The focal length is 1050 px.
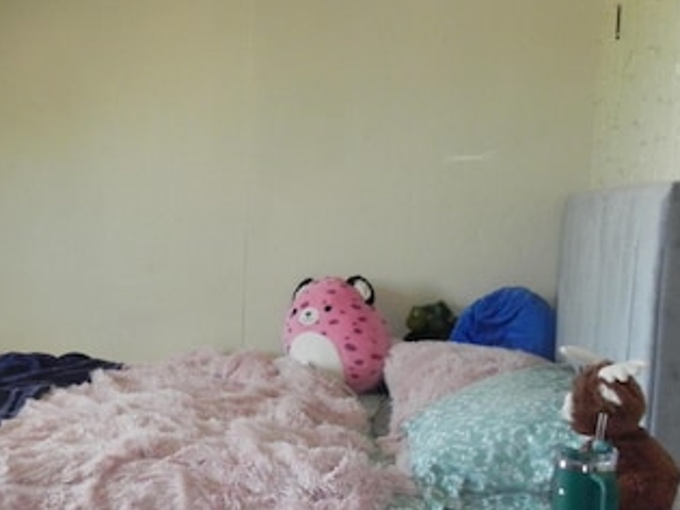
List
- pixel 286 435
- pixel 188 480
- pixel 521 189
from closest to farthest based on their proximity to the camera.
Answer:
pixel 188 480 → pixel 286 435 → pixel 521 189

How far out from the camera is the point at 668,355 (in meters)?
2.30

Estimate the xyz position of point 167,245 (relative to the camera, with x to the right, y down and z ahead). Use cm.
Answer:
(-70, -4, 421)

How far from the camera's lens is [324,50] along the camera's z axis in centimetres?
412

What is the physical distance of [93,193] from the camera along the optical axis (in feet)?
13.9

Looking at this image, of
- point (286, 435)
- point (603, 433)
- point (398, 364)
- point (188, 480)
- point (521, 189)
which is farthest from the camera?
point (521, 189)

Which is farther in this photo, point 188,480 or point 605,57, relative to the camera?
point 605,57

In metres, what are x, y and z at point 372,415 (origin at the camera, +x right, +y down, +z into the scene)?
(0.10, 0.51, 3.36)

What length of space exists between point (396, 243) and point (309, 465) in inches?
72.2

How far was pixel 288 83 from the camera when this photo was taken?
413 centimetres

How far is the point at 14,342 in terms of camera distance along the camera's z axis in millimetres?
4310

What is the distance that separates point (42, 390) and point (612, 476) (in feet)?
7.11

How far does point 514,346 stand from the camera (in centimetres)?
369

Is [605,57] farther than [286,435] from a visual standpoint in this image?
Yes

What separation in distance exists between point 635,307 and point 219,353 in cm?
182

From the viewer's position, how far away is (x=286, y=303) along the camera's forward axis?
4.15 m

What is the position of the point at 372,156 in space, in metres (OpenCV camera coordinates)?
(0.12, -0.38, 4.11)

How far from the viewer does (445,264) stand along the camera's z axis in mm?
4089

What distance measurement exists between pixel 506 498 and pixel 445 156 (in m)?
2.00

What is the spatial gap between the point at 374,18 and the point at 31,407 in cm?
202

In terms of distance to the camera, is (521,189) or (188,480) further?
(521,189)

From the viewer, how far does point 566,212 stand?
3.81 metres

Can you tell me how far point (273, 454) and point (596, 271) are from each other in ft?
3.53
